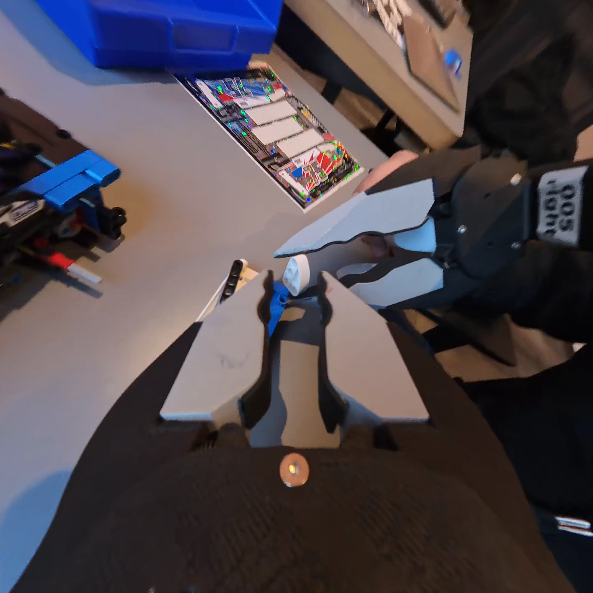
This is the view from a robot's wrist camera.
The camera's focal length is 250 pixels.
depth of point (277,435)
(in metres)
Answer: About 0.167 m
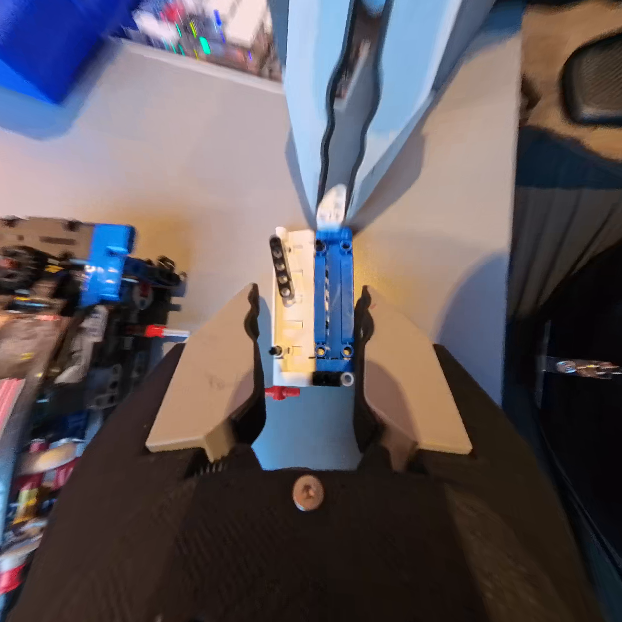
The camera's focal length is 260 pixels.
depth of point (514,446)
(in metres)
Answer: About 0.061 m
